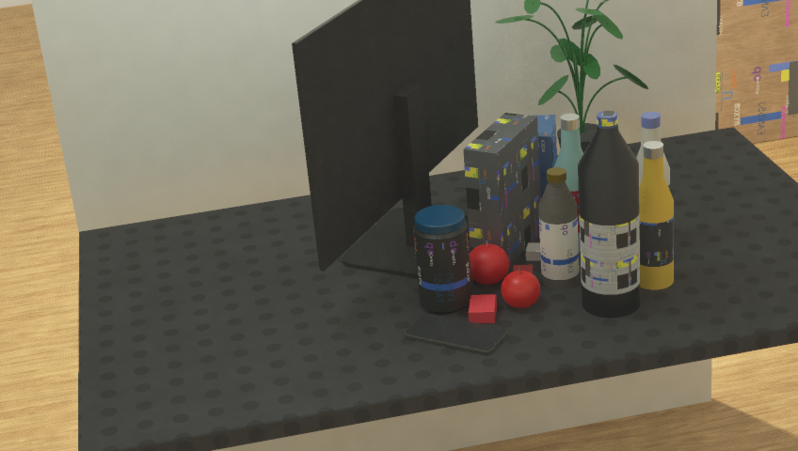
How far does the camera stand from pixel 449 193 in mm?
2577

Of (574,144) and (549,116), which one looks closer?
(574,144)

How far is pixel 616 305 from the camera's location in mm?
2120

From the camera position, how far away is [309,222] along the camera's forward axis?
8.258ft

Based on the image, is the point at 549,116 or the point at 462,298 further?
the point at 549,116

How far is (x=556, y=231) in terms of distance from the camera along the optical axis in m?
2.18

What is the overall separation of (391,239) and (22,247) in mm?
2066

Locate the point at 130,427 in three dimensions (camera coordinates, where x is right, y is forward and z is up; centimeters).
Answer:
(-37.3, 197.1, -28.1)

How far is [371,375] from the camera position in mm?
2042

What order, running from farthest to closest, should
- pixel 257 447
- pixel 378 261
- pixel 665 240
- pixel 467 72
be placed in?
pixel 257 447
pixel 467 72
pixel 378 261
pixel 665 240

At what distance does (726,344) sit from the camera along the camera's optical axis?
6.737ft

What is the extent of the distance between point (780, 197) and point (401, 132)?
2.234 feet

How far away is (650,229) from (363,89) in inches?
19.11

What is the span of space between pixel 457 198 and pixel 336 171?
0.47 m

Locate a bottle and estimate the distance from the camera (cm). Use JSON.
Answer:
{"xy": [655, 222], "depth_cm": 214.4}

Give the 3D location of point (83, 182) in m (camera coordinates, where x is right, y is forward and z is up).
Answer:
(-0.588, 2.647, 0.080)

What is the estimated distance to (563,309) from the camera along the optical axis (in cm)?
216.5

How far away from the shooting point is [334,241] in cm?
215.0
